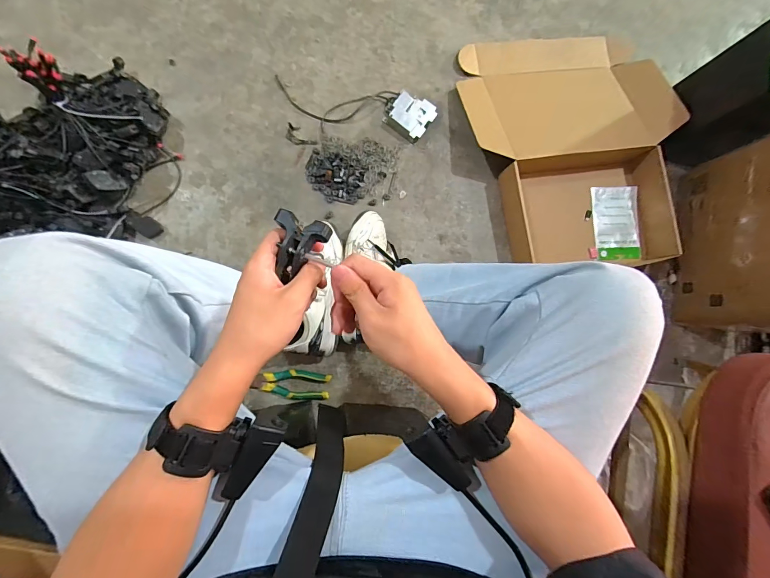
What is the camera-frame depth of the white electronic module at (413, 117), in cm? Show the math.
Edge pixels: (391, 103), (426, 130)
Physical size parallel to the image plane ≈ 10.2 cm
Apparent size = sqrt((426 - 391)^2 + (130 - 103)^2) = 44 px
Focal length ≈ 360 px
Distance = focal length * physical size / apparent size = 360 * 10.2 / 44 = 83.5 cm
